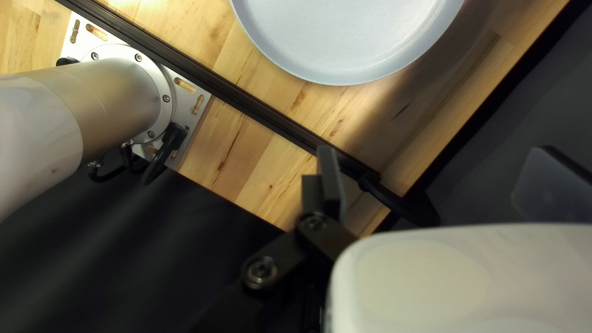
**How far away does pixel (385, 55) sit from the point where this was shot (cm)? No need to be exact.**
37 cm

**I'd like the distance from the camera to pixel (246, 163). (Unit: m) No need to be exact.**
0.45 m

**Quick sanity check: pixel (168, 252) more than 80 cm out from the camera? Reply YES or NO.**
NO

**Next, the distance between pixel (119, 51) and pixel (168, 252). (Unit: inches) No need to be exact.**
10 in

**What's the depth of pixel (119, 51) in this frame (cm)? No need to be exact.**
39 cm

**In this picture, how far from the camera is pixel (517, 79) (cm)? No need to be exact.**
37 cm

